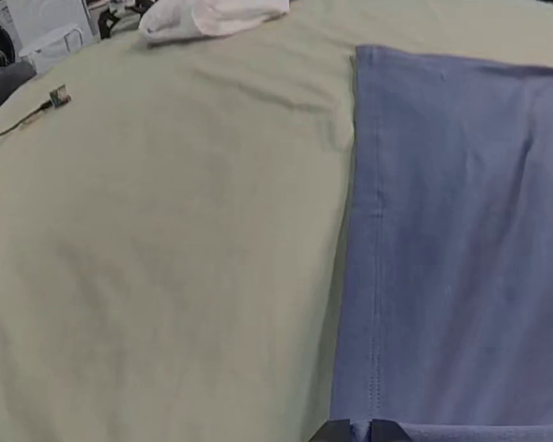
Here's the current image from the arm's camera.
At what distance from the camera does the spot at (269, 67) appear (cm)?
The camera sees the spot at (269, 67) at a depth of 43.3 cm.
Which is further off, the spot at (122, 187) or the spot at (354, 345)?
Ranking the spot at (122, 187) and the spot at (354, 345) by depth, the farther comes out as the spot at (122, 187).
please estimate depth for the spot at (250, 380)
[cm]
Along the camera's viewing axis, the spot at (250, 380) is 17.4 cm out.
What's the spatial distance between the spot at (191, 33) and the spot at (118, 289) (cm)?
The distance of the spot at (191, 33) from the spot at (118, 289) is about 49.2 cm.
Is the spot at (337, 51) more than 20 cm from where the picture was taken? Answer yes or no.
yes
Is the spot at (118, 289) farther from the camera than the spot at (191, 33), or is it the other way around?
Looking at the spot at (118, 289) and the spot at (191, 33), the one further back is the spot at (191, 33).
